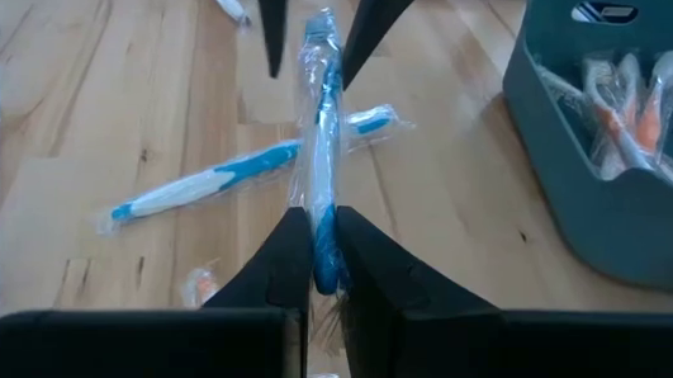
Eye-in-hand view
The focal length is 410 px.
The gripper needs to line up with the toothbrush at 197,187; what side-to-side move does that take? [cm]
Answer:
left: 6.3 cm
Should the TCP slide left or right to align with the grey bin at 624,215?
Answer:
right
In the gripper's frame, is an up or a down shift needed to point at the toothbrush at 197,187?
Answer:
down
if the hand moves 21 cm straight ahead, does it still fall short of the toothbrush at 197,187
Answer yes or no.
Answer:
no
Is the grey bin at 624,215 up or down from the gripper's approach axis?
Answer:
down
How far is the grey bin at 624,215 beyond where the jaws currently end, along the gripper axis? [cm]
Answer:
~7.6 cm
